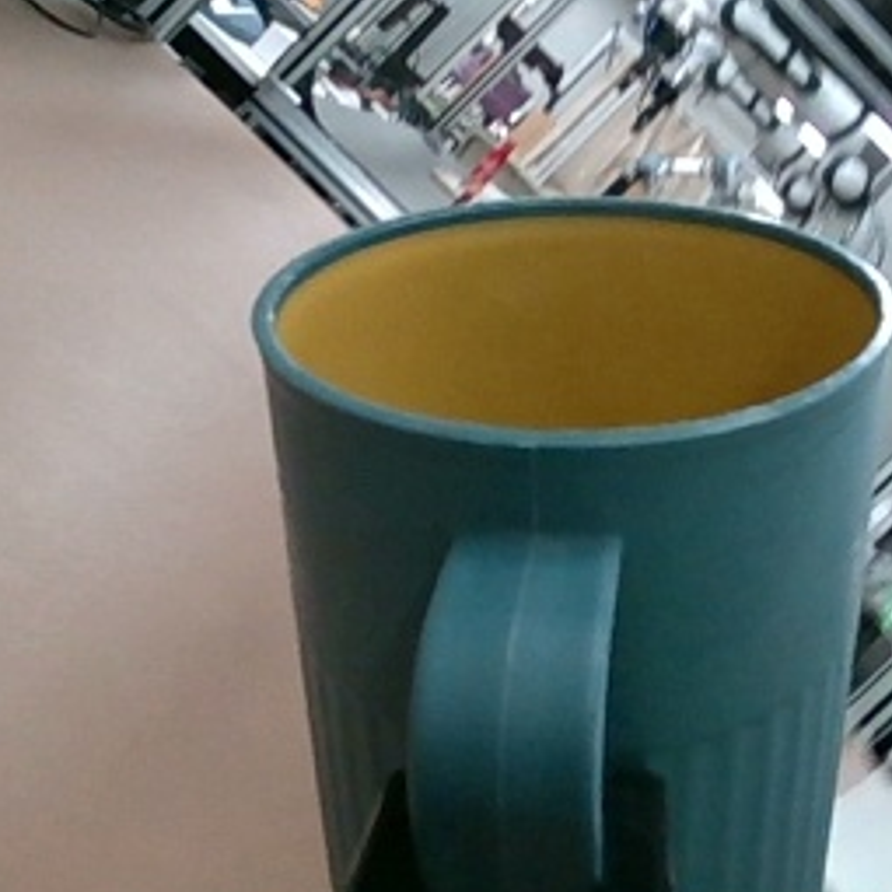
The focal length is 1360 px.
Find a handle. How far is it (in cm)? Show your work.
Pixel: (512, 655)
Endpoints: (419, 843), (601, 851)
Size in pixels = √((601 − 419)² + (851 − 843)²) = 182 px
Real size ≈ 1.6 cm
Depth = focal length × real size ÷ size in pixels = 1360 × 1.6 ÷ 182 = 12.0 cm
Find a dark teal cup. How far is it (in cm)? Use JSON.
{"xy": [659, 568], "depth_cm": 13.3}
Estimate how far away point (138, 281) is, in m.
0.813
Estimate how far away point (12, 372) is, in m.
0.579
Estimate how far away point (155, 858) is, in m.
0.397
